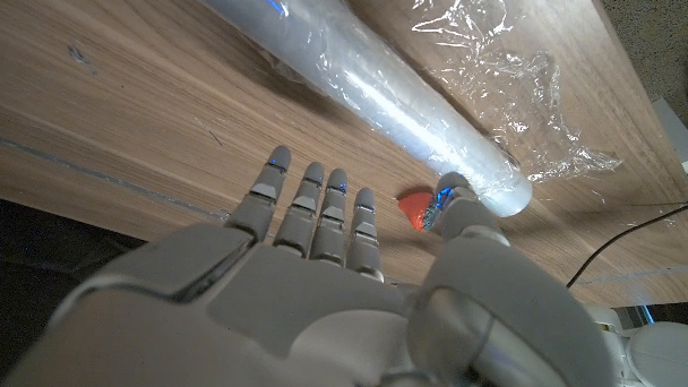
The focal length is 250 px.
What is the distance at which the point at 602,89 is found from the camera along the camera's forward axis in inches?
7.35

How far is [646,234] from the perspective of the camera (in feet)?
1.068

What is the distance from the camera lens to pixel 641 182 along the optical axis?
0.254 metres

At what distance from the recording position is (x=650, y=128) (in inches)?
8.12

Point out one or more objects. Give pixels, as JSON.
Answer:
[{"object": "roll", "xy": [371, 88]}]
